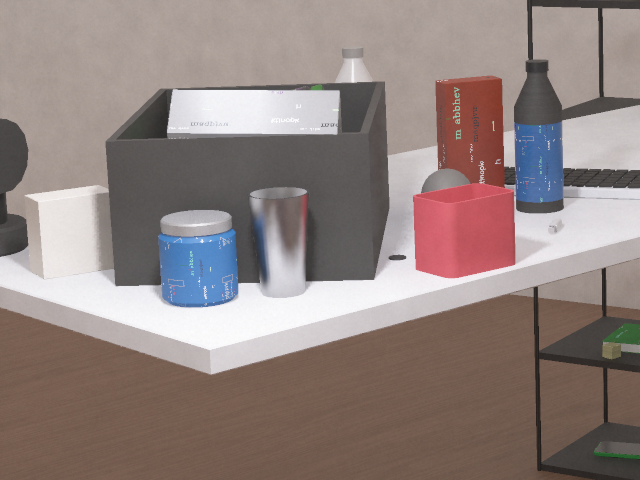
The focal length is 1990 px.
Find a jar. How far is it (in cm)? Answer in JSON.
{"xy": [198, 258], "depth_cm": 217.4}
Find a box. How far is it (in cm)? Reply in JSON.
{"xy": [69, 231], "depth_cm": 235.5}
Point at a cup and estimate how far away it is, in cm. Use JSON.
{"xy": [280, 239], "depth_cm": 219.6}
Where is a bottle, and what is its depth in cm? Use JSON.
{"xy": [538, 143], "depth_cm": 256.6}
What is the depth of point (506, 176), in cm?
275.1
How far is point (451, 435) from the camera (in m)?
4.050
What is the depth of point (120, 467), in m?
3.949
